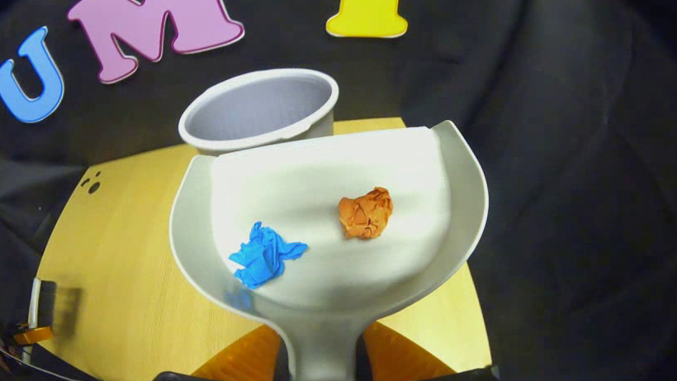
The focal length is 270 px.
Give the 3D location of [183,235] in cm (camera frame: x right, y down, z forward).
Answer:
(-9.7, 3.1, 14.3)

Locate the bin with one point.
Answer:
[258,110]

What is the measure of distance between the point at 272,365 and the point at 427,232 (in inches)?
4.89

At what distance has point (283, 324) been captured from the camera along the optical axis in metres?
0.11

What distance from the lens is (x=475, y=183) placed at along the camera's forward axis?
0.15 meters

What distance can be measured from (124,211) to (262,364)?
0.52 m

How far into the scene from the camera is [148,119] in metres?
0.47

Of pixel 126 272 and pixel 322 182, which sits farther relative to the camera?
pixel 126 272

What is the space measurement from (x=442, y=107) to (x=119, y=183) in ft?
2.54

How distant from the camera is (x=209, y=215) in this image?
174mm

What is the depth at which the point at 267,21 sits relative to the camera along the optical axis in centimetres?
34.7

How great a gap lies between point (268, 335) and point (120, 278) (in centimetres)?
38.4

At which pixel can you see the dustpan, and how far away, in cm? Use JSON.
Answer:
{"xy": [329, 214], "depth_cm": 17.4}

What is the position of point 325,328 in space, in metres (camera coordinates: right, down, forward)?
(-0.005, 0.074, 0.110)

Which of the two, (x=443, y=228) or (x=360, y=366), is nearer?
(x=360, y=366)

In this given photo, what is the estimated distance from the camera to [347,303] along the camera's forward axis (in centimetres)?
14.1

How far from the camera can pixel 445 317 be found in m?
0.31

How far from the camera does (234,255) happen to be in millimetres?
161

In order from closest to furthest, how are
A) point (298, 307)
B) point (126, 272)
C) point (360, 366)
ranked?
point (360, 366), point (298, 307), point (126, 272)
